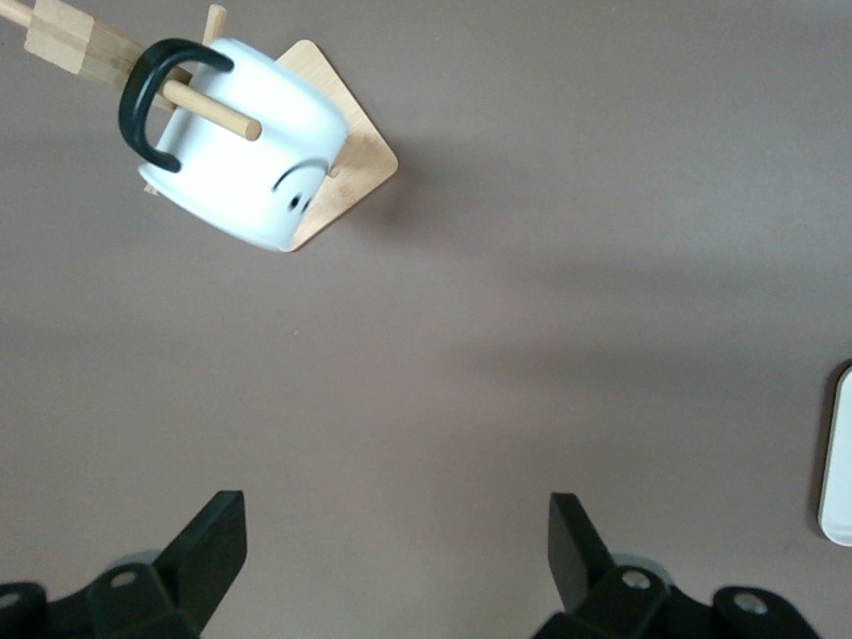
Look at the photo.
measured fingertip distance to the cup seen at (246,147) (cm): 19
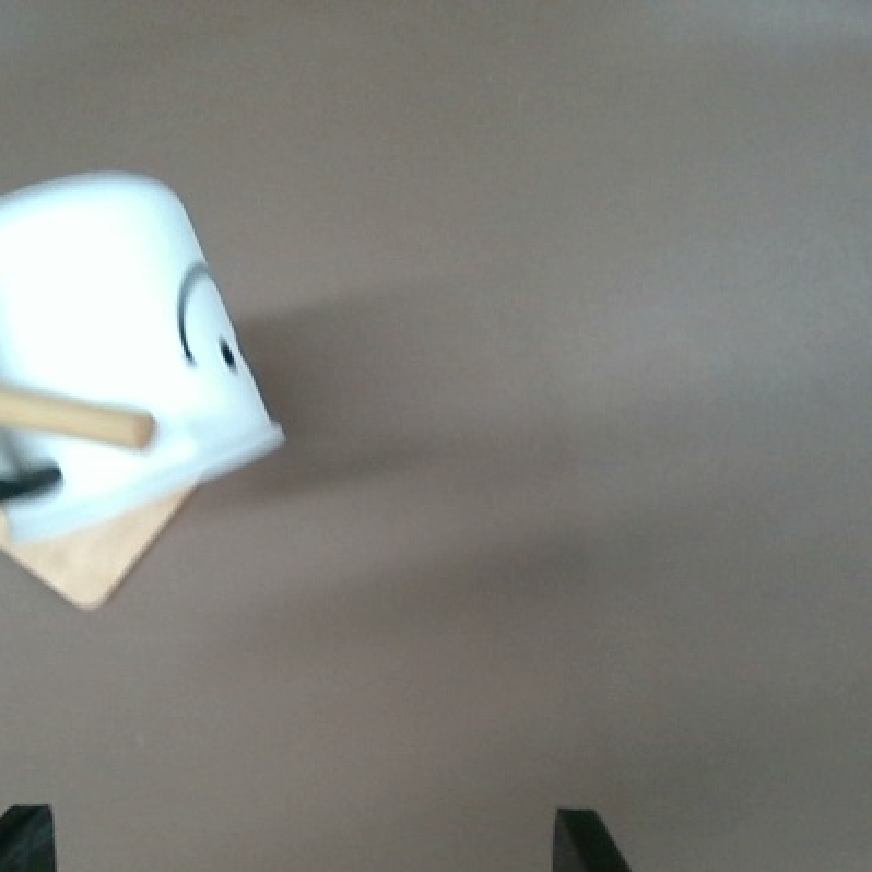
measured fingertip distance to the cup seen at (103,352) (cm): 14
